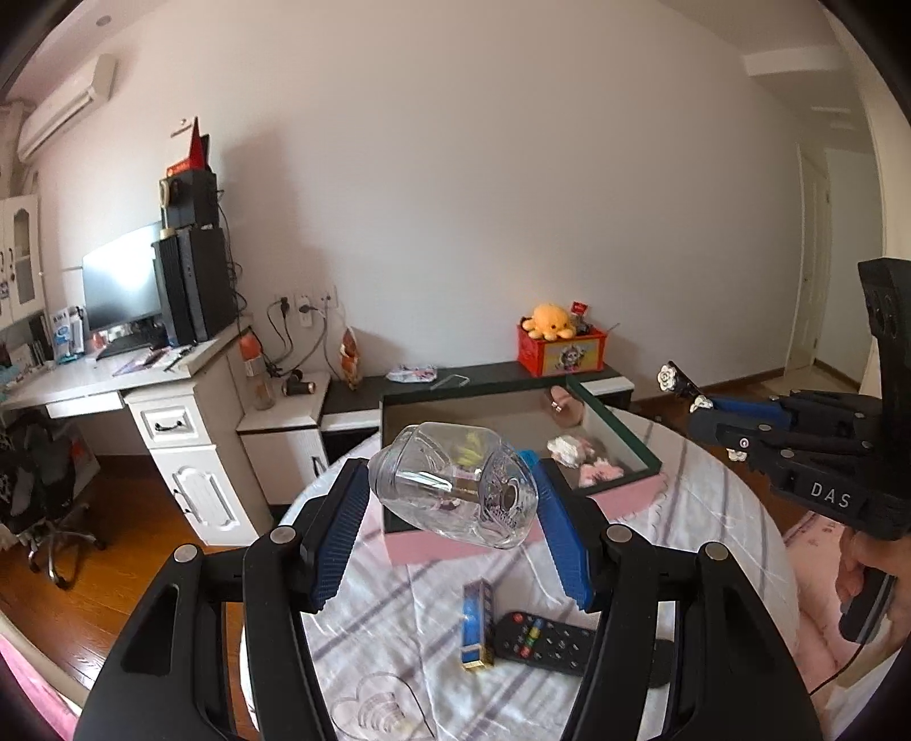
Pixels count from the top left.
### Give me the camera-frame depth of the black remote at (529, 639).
0.20 m

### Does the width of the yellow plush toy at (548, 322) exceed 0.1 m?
Yes

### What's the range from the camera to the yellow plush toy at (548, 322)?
1.28 m

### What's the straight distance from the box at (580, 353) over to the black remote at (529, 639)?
1.26 m

